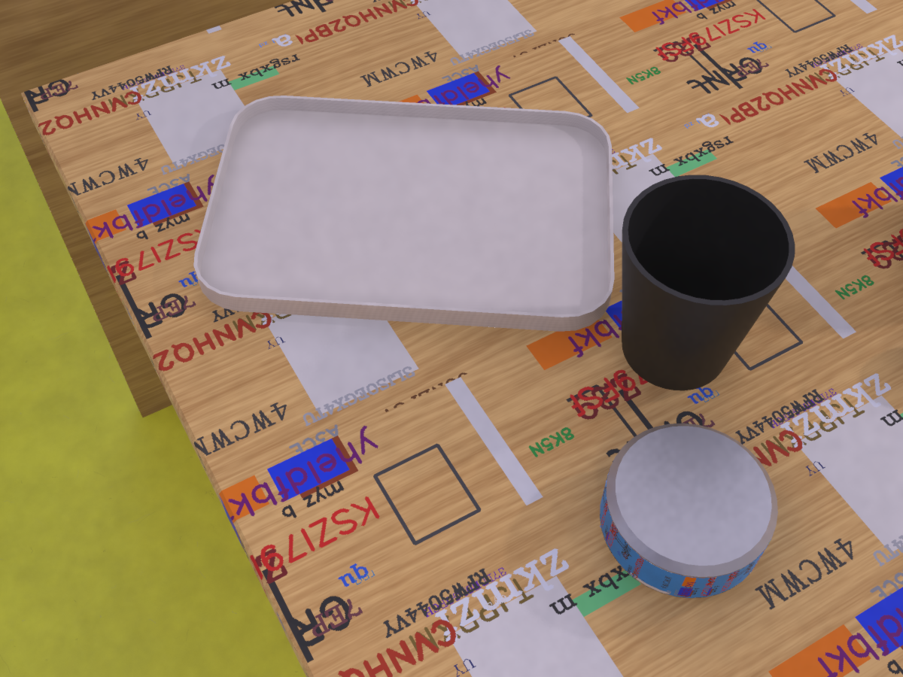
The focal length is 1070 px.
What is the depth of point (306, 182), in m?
0.692
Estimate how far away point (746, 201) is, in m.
0.565
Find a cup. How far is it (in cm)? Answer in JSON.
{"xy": [700, 260], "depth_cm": 60.6}
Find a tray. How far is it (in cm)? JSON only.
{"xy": [411, 214], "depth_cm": 67.6}
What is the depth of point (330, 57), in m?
0.767
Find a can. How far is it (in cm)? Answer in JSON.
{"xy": [688, 510], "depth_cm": 52.3}
